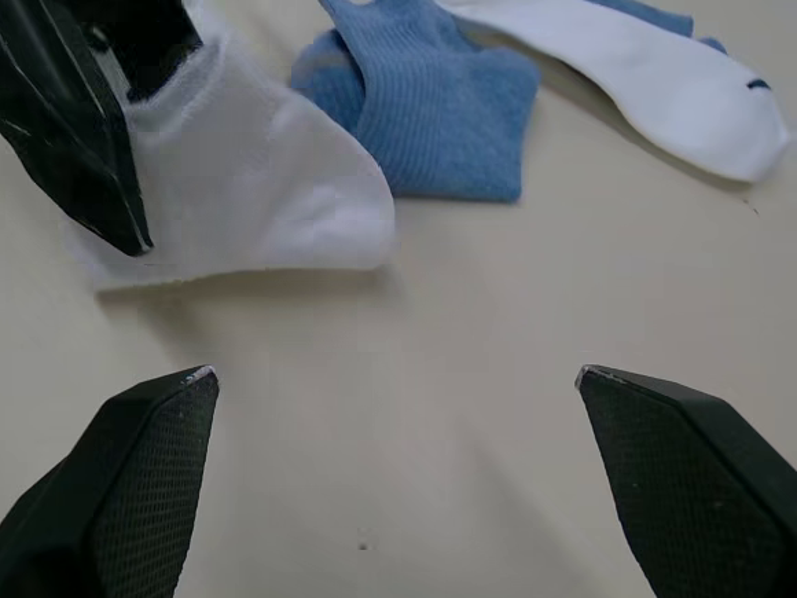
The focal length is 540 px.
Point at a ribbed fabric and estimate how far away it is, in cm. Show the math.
Location: (437, 106)
Edges: (293, 77), (527, 116)
Apparent span = sqrt((527 - 293)^2 + (116 - 77)^2) = 237 px
Real span: about 10.3 cm
Distance = focal length * real span / apparent span = 540 * 10.3 / 237 = 23.5 cm
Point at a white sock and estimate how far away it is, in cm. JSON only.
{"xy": [679, 90], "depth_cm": 25.8}
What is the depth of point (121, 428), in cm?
7.0
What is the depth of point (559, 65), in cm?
27.0
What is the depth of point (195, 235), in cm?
14.5
